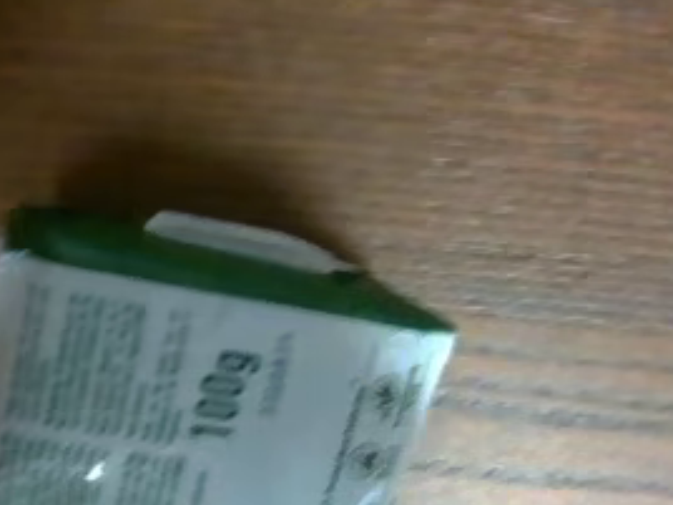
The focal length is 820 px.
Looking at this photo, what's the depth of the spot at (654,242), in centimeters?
14.1 centimeters

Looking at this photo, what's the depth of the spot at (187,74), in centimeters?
11.1 centimeters

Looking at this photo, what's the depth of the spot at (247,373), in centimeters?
9.1 centimeters

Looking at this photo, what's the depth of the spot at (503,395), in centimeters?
13.9 centimeters

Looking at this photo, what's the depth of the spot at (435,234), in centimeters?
12.9 centimeters

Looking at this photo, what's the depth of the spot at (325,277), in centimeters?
10.3 centimeters

